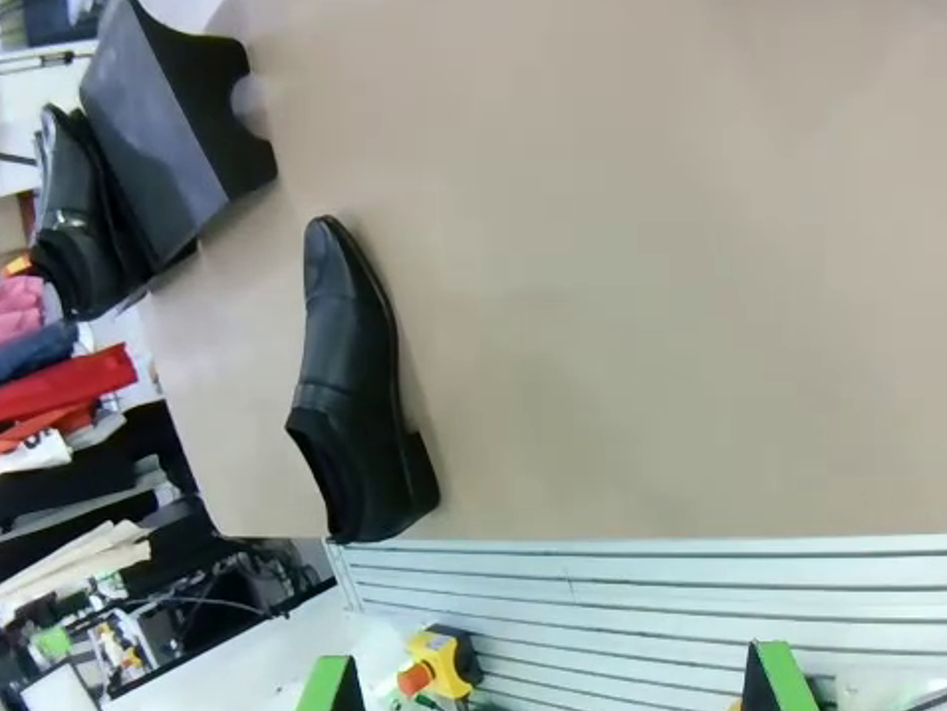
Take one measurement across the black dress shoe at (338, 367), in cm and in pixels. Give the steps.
Actual size ≈ 26.4 cm
Edges: (304, 236), (383, 540)
Size in the image = √((383 - 304)² + (540 - 236)²) = 314 px
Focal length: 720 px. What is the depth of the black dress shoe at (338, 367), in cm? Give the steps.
Depth = focal length × actual size / size in the image = 720 × 26.4 / 314 = 60.5 cm
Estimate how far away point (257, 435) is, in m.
0.827
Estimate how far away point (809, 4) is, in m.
0.289
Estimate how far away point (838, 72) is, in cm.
29.5
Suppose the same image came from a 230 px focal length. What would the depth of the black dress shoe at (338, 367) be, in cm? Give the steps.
Depth = focal length × actual size / size in the image = 230 × 26.4 / 314 = 19.3 cm
